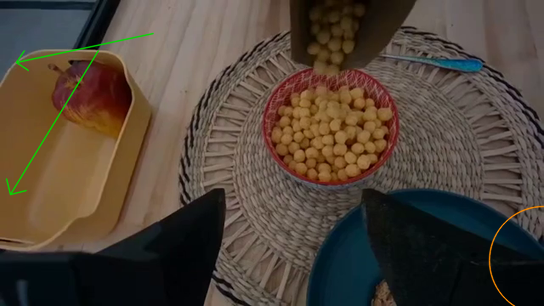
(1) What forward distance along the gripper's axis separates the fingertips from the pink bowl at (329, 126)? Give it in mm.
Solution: around 137 mm
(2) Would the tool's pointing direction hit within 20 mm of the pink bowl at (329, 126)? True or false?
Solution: false
